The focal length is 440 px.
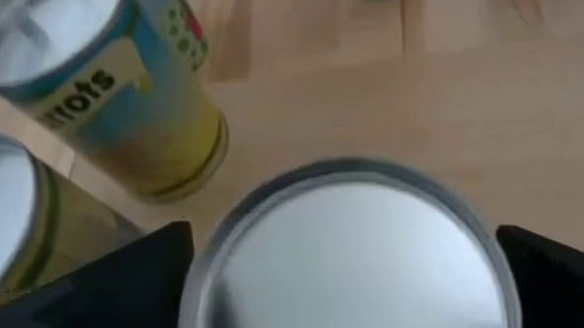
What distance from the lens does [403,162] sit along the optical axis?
0.713 ft

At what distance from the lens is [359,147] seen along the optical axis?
0.749 ft

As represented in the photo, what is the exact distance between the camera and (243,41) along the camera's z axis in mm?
356

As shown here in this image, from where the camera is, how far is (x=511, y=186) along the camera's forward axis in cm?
19.6

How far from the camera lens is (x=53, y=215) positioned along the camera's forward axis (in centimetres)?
13.1

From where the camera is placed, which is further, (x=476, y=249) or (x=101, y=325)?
(x=476, y=249)

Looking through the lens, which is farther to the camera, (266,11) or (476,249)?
(266,11)

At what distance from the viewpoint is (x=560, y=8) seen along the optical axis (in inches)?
11.44

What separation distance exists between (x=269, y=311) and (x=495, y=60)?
0.651 ft

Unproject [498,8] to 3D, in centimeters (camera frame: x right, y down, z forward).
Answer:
(14.8, -11.1, 30.6)

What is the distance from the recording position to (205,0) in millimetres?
397

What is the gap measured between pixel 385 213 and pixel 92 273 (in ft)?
0.205

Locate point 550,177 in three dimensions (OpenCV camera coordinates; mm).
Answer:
(119, 6, 194)

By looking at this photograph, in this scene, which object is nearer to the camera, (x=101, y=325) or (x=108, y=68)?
(x=101, y=325)

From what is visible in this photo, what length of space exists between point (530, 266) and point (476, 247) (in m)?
0.013

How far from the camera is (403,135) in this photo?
22.5 cm

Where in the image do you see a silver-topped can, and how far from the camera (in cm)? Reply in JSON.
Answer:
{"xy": [351, 289], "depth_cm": 9.5}

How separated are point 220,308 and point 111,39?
4.30 inches
